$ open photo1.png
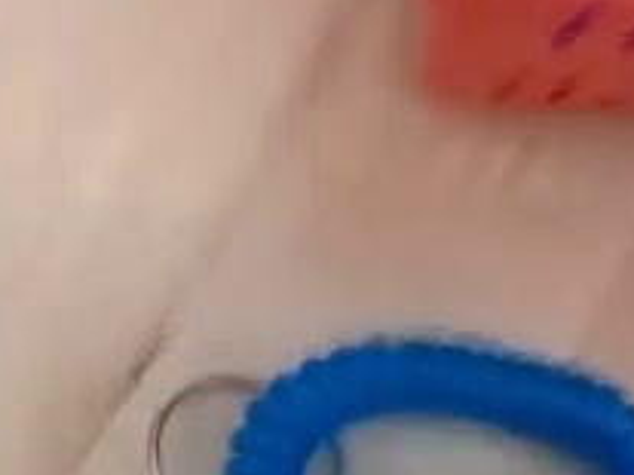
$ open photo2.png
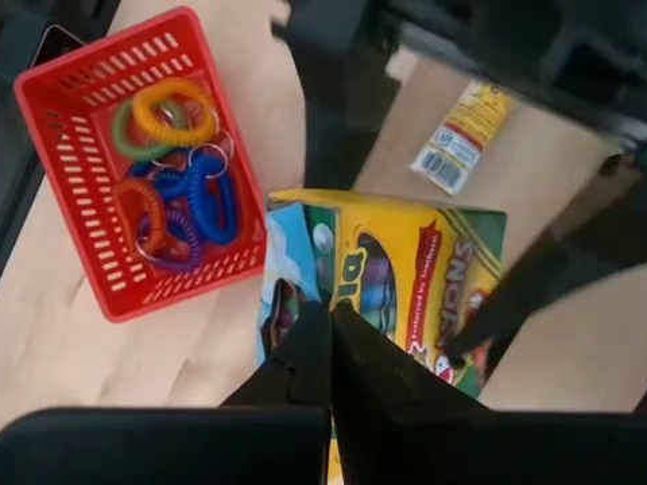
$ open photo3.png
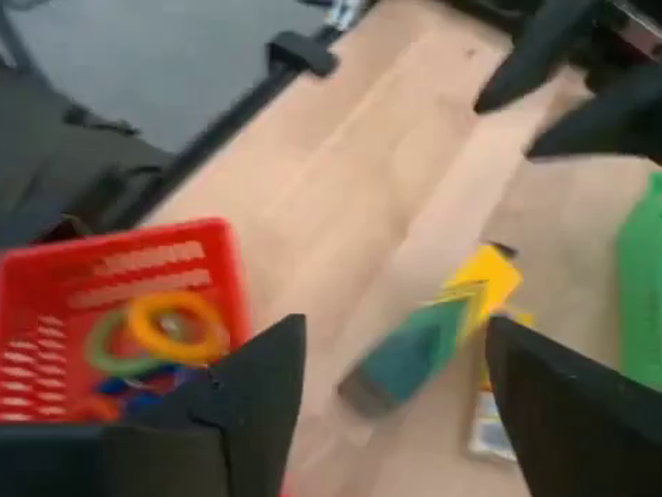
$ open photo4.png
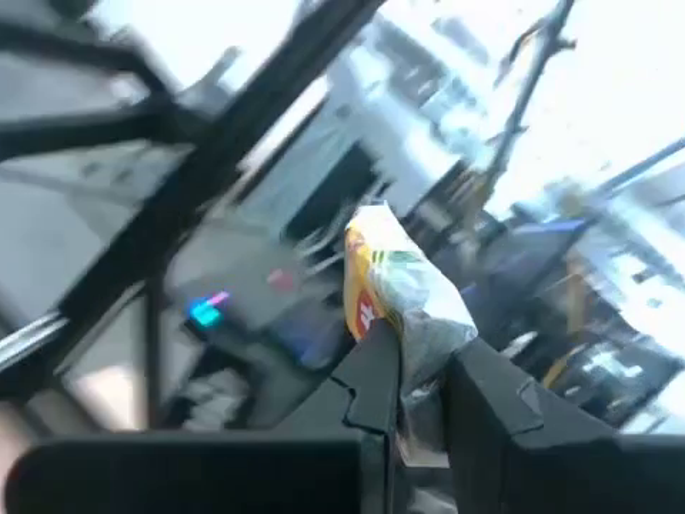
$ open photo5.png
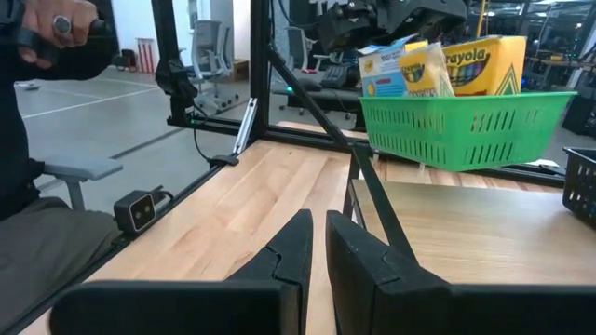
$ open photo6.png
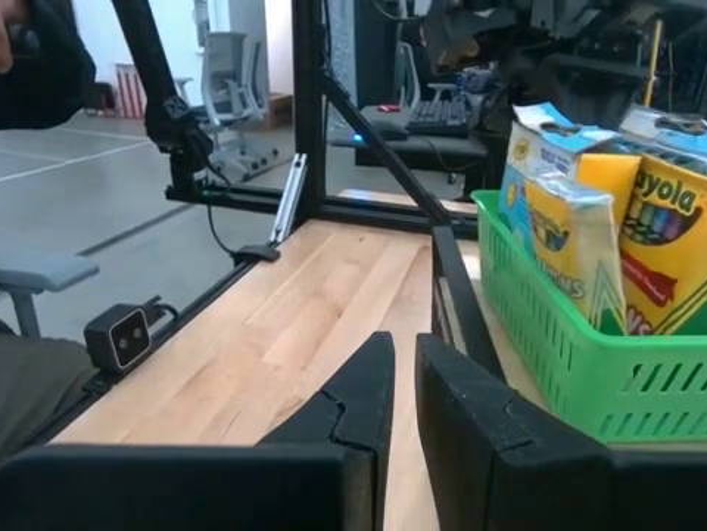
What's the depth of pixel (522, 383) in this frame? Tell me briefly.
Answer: About 21.4 centimeters from the camera.
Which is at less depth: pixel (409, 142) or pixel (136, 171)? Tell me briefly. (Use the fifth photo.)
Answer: Pixel (409, 142), I think.
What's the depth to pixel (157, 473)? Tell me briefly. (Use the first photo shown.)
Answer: I'd say 12.4 centimeters.
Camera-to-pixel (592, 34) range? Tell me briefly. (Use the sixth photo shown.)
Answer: It's roughly 24.3 centimeters from the lens.
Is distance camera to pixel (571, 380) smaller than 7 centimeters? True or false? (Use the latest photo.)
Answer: False
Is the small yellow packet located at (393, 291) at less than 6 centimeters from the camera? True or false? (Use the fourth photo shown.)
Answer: False
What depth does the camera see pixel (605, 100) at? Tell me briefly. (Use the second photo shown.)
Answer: That's 11.5 centimeters.
